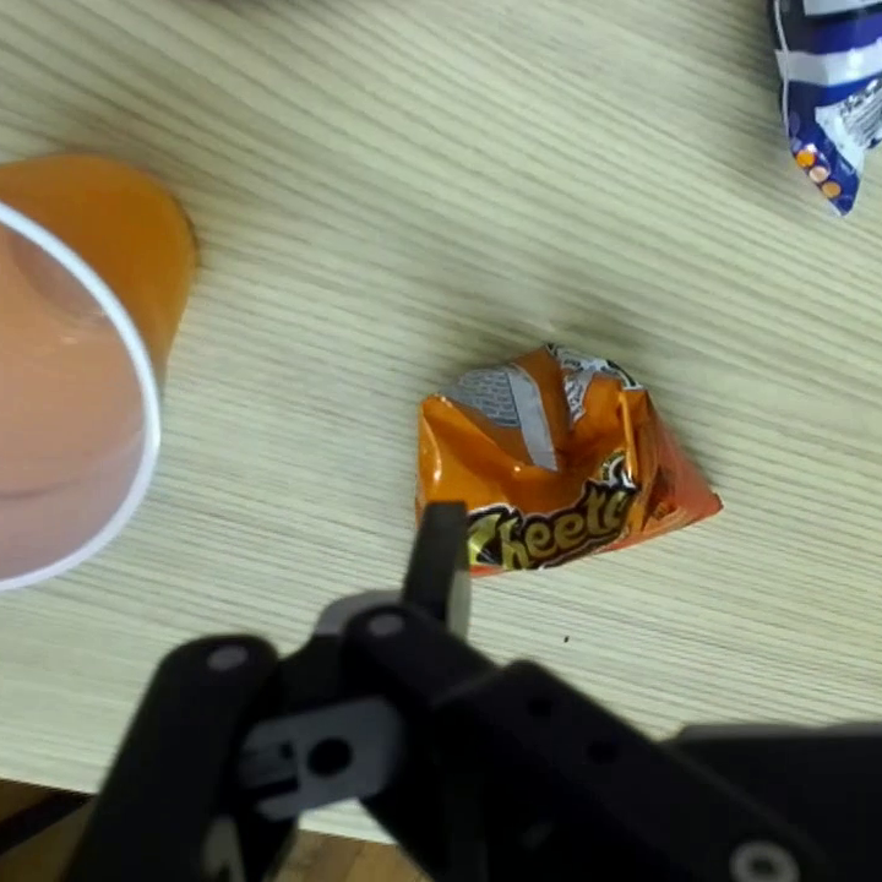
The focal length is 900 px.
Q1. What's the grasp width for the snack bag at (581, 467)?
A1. Best guess: 7.9 cm.

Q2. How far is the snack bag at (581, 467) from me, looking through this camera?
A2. Its depth is about 25.9 cm.

